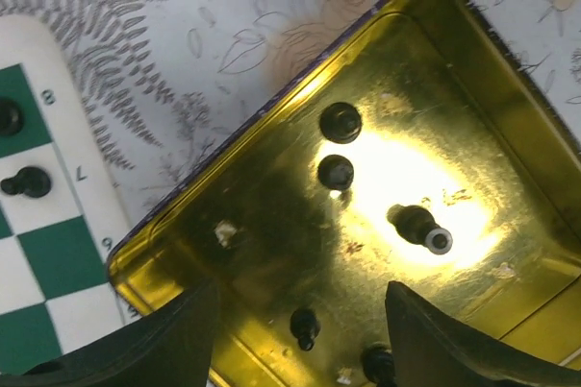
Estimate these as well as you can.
What is the fingertip distance to the green-and-white checked chessboard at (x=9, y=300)? (Unit: cm) Answer: From the end effector fingertips to the green-and-white checked chessboard it is 16.9 cm.
Tool tip moves 4.4 cm along its heading. Still short of the gold tin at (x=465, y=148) afterwards? Write 1 for yes and 0 for no. Answer: 1
I'd like the distance from the camera to the black pawn at (x=31, y=184). (Unit: cm) Answer: The distance from the camera to the black pawn at (x=31, y=184) comes out to 19.5 cm.
